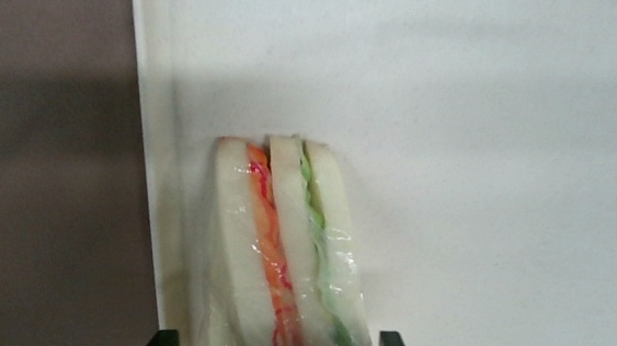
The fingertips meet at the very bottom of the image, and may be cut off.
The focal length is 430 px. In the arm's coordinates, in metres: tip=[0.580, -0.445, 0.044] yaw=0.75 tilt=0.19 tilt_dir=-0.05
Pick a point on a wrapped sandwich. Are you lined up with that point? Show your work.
Wrapped sandwich: pixel (283, 301)
Where the gripper would land: (281, 344)
Offset right in the image ≈ 0.001 m
Offset up in the image ≈ 0.028 m
Image right, in the arm's axes = (cos(yaw), sin(yaw)) = (cos(0.75), sin(0.75)) = (0.732, 0.682)
Image up, in the arm's axes = (-sin(yaw), cos(yaw)) = (-0.682, 0.732)
Move = offset right × image right + offset up × image up = 0.001 × (0.732, 0.682) + 0.028 × (-0.682, 0.732) = (-0.018, 0.021) m
Target = tip + move = (0.580, -0.445) + (-0.018, 0.021) = (0.562, -0.424) m
Length of the move = √((-0.018)² + 0.021²) = 0.028 m
Lined up (within 0.02 m)? 0.028 ≥ 0.02, so no
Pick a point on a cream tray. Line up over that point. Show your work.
Cream tray: pixel (486, 104)
Where the gripper would land: (281, 344)
Offset right in the image ≈ 0.095 m
Offset up in the image ≈ 0.086 m
Image right, in the arm's axes = (cos(yaw), sin(yaw)) = (cos(0.75), sin(0.75)) = (0.732, 0.682)
Image up, in the arm's axes = (-sin(yaw), cos(yaw)) = (-0.682, 0.732)
Move = offset right × image right + offset up × image up = 0.095 × (0.732, 0.682) + 0.086 × (-0.682, 0.732) = (0.011, 0.128) m
Target = tip + move = (0.580, -0.445) + (0.011, 0.128) = (0.591, -0.317) m
Length of the move = √(0.011² + 0.128²) = 0.128 m
Lined up already (within 0.02 m)? 0.128 ≥ 0.02, so no
